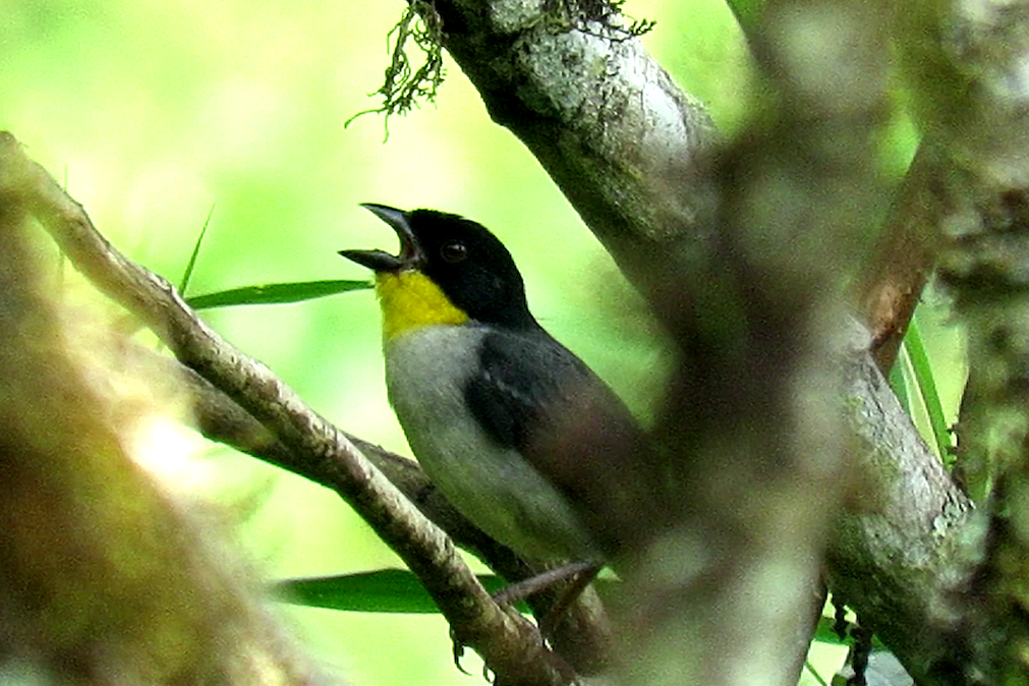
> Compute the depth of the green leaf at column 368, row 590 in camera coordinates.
Estimated at 64.2cm.
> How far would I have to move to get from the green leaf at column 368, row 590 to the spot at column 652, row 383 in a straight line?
About 34.6cm.
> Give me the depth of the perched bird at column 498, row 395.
74.4cm from the camera.
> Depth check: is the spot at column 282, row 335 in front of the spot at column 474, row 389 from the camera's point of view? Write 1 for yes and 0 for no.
0
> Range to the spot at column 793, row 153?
Approximately 29.8cm.
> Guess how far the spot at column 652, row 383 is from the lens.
The depth is 30.3cm.
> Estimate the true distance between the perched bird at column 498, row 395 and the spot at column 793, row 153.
I get 44.9cm.
